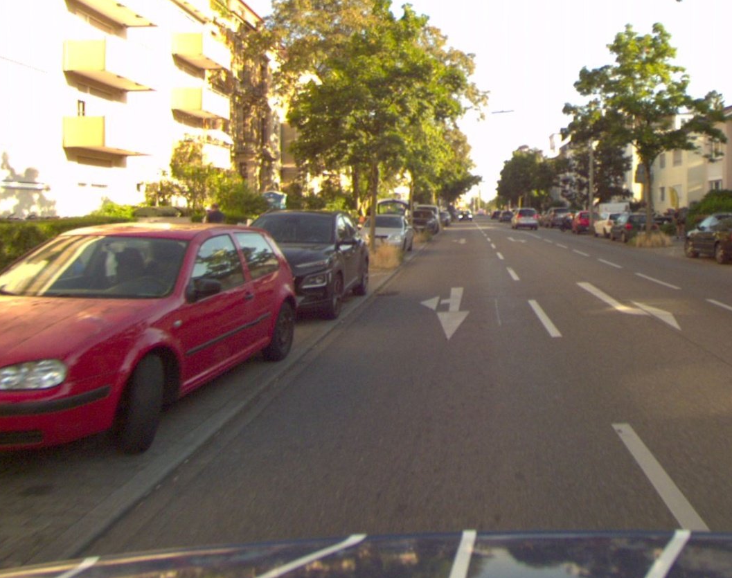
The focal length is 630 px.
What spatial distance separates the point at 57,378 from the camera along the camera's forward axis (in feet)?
12.9

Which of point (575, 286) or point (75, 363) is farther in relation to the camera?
point (575, 286)

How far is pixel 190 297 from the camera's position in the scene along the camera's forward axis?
5796mm

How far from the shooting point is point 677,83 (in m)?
21.9

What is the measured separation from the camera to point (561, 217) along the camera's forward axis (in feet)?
168

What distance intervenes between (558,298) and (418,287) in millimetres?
3700

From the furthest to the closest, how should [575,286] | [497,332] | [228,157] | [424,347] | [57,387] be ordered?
[228,157]
[575,286]
[497,332]
[424,347]
[57,387]

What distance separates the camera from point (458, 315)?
32.5 ft

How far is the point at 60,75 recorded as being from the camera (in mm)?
23601

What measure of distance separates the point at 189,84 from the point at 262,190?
964cm

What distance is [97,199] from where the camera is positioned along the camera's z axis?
2627 cm

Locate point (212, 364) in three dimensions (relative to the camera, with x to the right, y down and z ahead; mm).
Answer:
(-1150, 570, 5351)

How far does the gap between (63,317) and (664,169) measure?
2354 inches

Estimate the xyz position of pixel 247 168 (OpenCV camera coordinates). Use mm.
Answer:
(-7483, -8088, 42980)

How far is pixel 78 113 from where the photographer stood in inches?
995

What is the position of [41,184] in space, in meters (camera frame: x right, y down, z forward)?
(-10.72, -3.65, 23.24)

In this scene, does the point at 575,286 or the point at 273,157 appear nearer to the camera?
the point at 575,286

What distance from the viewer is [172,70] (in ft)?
104

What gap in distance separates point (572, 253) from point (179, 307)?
1923 centimetres

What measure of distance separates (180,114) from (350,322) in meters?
26.1

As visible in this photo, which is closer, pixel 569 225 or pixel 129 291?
pixel 129 291

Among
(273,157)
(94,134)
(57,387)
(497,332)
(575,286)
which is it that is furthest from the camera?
(273,157)

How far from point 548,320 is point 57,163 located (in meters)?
20.5
